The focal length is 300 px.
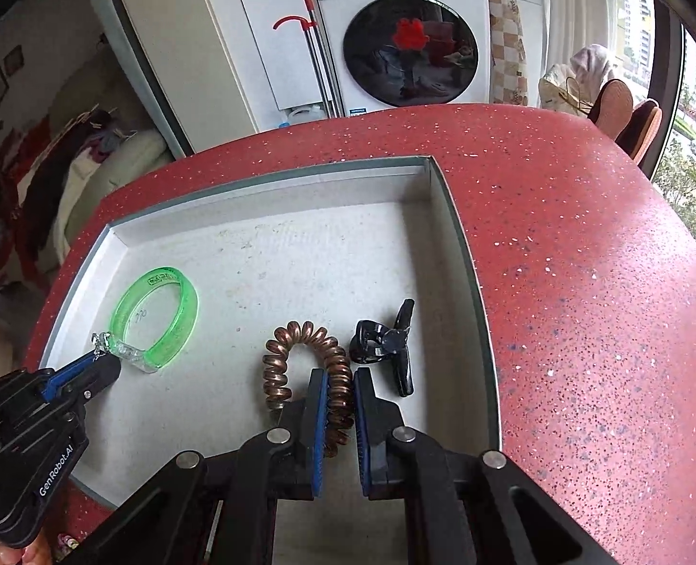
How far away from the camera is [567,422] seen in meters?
0.100

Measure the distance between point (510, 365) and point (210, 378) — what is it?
0.155m

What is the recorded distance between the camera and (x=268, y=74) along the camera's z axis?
0.940m

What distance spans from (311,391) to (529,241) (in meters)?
0.161

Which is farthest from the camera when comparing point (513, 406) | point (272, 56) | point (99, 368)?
point (272, 56)

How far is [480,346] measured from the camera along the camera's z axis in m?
0.101

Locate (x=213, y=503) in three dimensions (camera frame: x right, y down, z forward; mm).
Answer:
(-34, 55, 53)

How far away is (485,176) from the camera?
0.208 meters

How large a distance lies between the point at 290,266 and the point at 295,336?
2.23 inches

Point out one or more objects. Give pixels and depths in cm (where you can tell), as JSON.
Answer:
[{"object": "brown coil hair tie", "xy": [295, 338]}, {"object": "shallow white tray", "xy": [461, 245], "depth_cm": 12.8}, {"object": "red table", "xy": [586, 264], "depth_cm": 14.7}, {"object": "green bangle", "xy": [187, 308]}]

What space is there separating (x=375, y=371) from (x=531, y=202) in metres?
0.170

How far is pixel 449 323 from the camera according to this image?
13.6 cm

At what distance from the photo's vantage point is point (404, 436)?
71mm

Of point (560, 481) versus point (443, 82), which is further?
point (443, 82)

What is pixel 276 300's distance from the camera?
6.46 inches

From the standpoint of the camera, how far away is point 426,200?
19.2 cm

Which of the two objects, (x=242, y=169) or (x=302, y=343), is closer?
(x=302, y=343)

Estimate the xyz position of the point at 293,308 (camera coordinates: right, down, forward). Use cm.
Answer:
(-3.0, 1.4, 15.9)
